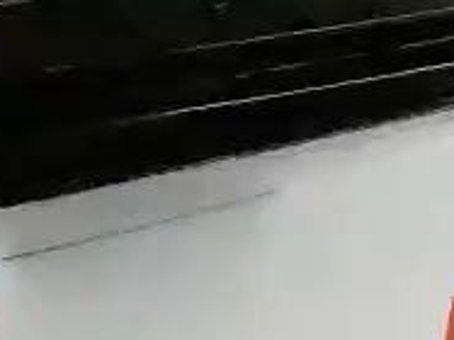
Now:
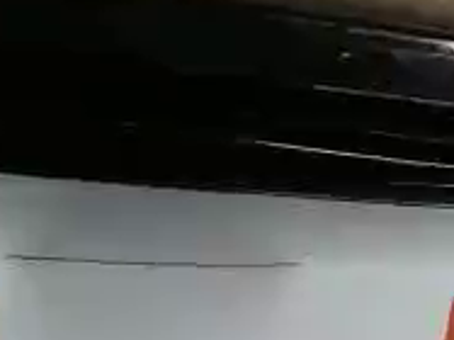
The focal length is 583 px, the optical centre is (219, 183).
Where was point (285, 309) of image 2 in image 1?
[272, 233]
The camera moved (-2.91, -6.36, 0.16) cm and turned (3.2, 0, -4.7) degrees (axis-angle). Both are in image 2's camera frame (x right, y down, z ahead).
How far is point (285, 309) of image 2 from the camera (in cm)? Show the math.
In image 1: (272, 233)
Lens distortion: small
With the camera's turn undone = (272, 233) rotated by (-3.2, 0, 4.7) degrees = (267, 270)
Parallax in y = 270 − 309 = -39 px
Pixels from centre = 270 − 183 = 87 px
Depth = (focal length × move down − pixels from centre × move ahead) / parallax = (583 × (-6.36) − 87 × 0.16) / (-39) = (-3707.88 − 13.92) / (-39) = -3721.8 / (-39) = 95.4 cm
